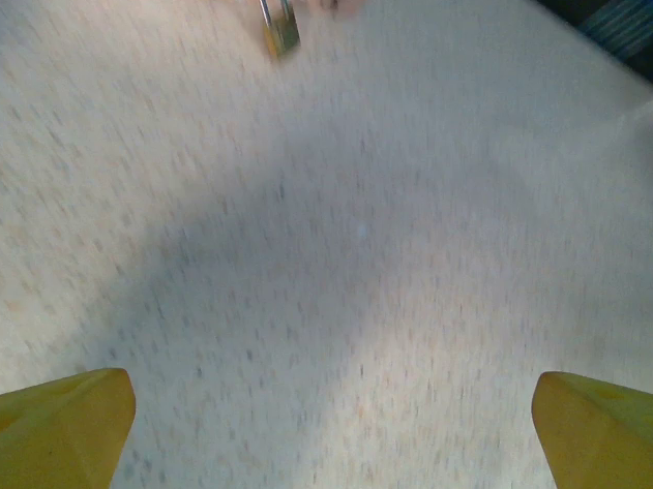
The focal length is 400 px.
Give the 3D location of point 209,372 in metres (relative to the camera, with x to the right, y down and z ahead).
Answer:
(-0.060, 0.066, 0.206)

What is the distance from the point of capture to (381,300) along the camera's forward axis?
0.274m

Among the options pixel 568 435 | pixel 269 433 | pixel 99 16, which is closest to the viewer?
pixel 568 435

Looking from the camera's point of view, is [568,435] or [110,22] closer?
[568,435]

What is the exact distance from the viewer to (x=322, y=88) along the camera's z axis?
12.17 inches

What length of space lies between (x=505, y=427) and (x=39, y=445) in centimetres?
30.8

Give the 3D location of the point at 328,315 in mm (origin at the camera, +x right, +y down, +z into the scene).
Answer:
(1, 44, 251)

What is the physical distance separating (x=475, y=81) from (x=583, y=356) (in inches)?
11.52

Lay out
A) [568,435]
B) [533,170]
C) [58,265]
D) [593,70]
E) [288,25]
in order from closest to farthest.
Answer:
[568,435] < [58,265] < [288,25] < [533,170] < [593,70]

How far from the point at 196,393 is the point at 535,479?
258 millimetres

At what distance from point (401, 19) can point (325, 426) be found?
37.0 cm

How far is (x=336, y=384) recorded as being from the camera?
0.239 meters

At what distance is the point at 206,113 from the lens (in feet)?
0.827

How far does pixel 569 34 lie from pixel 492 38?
0.223 meters

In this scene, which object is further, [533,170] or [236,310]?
[533,170]

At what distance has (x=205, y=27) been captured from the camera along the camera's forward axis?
0.893 feet

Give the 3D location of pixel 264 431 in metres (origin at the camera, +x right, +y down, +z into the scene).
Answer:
(-0.033, 0.098, 0.211)

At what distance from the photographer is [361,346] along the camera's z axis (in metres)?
0.255

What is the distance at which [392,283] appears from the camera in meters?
0.284

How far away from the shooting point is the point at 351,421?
236 mm

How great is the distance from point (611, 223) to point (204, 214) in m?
0.479

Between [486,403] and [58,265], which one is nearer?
[58,265]

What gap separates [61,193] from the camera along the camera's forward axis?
19.8 cm
